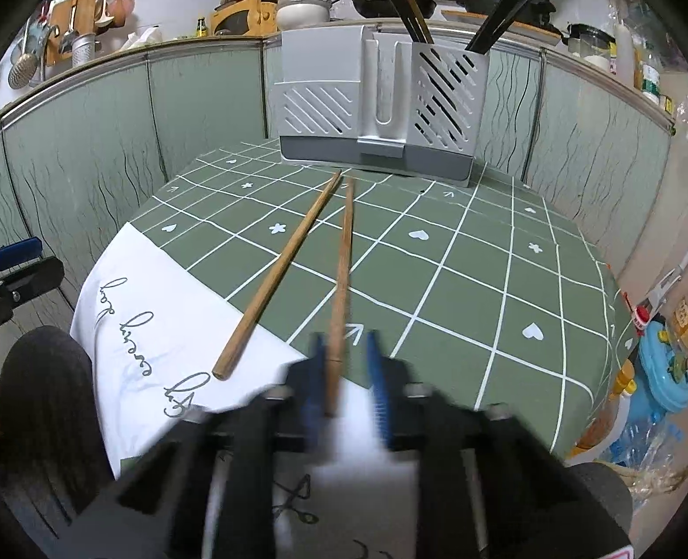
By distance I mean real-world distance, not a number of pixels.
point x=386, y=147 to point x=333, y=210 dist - 11.4 cm
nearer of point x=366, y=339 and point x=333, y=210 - point x=366, y=339
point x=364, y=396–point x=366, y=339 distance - 3.1 cm
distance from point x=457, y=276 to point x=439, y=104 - 19.6 cm
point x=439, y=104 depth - 23.0 cm
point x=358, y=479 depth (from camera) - 8.2 cm
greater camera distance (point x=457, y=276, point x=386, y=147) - point x=386, y=147
